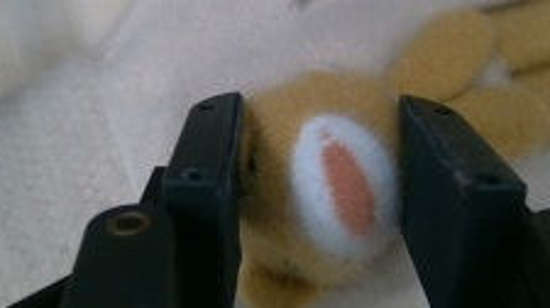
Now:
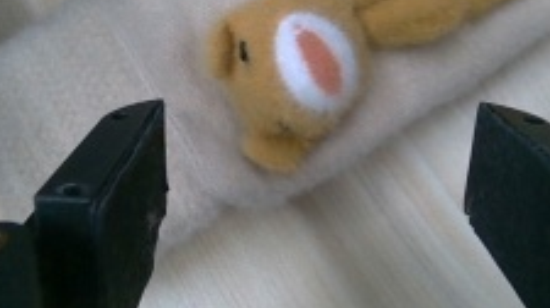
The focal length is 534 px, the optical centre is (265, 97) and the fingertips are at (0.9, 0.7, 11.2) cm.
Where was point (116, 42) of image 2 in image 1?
[107, 124]
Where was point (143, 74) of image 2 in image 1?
[131, 168]
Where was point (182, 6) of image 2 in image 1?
[187, 91]
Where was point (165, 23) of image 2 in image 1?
[163, 110]
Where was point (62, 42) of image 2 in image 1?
[49, 114]
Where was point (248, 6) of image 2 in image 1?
[267, 97]
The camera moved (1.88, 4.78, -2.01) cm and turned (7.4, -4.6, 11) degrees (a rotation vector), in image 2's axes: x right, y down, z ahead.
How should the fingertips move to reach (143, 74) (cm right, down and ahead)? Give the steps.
Same point in image 1: (131, 168)
Lens distortion: small
Without the rotation = (131, 168) rotated by (-7.4, 4.6, -11) degrees = (195, 259)
Parallax in y = 259 - 74 = 185 px
Pixels from centre = 259 - 97 = 162 px
Depth = (focal length · move down - pixels from centre · move ahead) / parallax = (534 · 4.78 - 162 · (-2.01)) / 185 = (2552.52 - (-325.62)) / 185 = 2878.14 / 185 = 15.6 cm
Right of the camera = (x - centre x) · depth / focal length = (143 - 265) · 15.6 / 534 = -3.6 cm
Down from the camera = (y - centre y) · depth / focal length = (74 - 97) · 15.6 / 534 = -0.7 cm
Offset = (right, down, depth) - fingertips = (-3.6, -0.7, 15.6) - (0.9, 0.7, 11.2) = (-4.5, -1.4, 4.4) cm
Between the fingers? no
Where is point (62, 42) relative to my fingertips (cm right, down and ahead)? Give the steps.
Same point in image 1: (49, 114)
Lens distortion: small
Without the rotation = (49, 114) rotated by (-7.4, 4.6, -11) degrees = (108, 219)
Parallax in y = 219 - 42 = 177 px
Pixels from centre = 219 - 97 = 122 px
Depth = (focal length · move down - pixels from centre · move ahead) / parallax = (534 · 4.78 - 122 · (-2.01)) / 177 = (2552.52 - (-245.22)) / 177 = 2797.74 / 177 = 15.8 cm
Right of the camera = (x - centre x) · depth / focal length = (62 - 265) · 15.8 / 534 = -6.0 cm
Down from the camera = (y - centre y) · depth / focal length = (42 - 97) · 15.8 / 534 = -1.6 cm
Offset = (right, down, depth) - fingertips = (-6.0, -1.6, 15.8) - (0.9, 0.7, 11.2) = (-6.9, -2.3, 4.6) cm
Between the fingers? no
